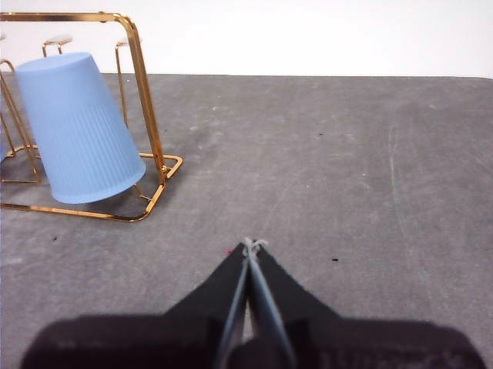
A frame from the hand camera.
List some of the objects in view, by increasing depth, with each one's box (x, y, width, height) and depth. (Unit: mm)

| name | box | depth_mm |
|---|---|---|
| blue plastic cup | [16, 52, 130, 152] | 274 |
| gold metal cup rack | [0, 12, 183, 210] | 393 |

